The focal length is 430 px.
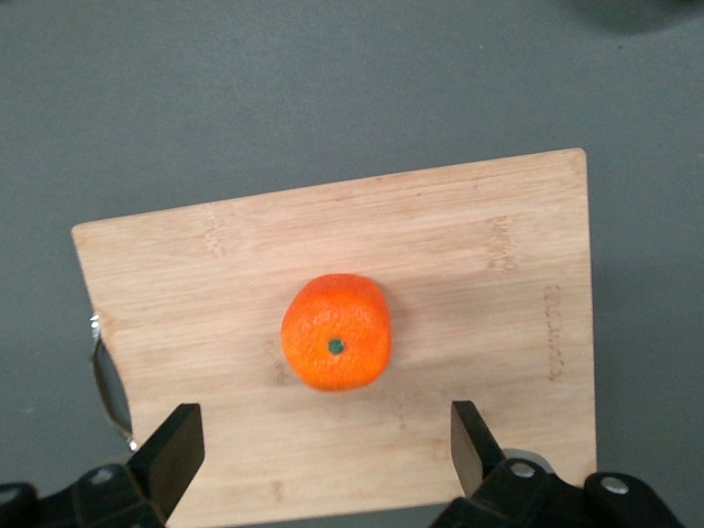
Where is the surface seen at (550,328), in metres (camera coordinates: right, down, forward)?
(0.131, 0.040, 0.284)

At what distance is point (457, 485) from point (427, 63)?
293mm

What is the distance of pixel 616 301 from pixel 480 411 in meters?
0.122

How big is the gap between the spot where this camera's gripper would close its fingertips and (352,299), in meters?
0.084

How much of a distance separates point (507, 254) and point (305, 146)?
14.8 centimetres

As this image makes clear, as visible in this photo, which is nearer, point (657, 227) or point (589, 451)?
point (657, 227)

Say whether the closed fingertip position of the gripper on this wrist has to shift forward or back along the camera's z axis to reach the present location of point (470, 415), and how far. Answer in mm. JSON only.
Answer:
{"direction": "back", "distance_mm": 29}

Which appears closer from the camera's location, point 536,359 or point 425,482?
point 536,359

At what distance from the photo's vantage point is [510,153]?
0.275 m

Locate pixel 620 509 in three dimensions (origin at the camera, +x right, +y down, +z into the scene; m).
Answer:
(0.056, 0.051, 0.089)

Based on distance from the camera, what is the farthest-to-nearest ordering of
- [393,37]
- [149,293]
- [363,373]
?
1. [149,293]
2. [393,37]
3. [363,373]

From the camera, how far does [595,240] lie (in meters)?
0.285

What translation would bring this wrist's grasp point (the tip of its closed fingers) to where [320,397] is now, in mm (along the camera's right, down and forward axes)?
(-14, 28, 133)

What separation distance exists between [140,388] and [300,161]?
19.5 cm

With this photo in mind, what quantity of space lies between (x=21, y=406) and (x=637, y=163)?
1.536ft

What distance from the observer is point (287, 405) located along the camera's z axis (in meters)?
0.299

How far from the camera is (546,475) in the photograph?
103 mm

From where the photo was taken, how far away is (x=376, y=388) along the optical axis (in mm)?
295

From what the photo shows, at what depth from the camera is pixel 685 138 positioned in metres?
0.272

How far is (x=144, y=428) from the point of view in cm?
30.5

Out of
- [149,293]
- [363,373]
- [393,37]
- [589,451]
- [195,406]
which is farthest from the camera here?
[589,451]

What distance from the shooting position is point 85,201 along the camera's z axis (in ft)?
0.936

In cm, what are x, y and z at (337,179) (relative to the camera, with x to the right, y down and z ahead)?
(-1.2, -5.8, 28.0)

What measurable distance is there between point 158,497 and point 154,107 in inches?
9.44

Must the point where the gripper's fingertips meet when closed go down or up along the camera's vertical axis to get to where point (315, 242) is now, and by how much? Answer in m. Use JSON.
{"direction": "up", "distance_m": 0.079}

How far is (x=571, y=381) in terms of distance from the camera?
29.2 cm
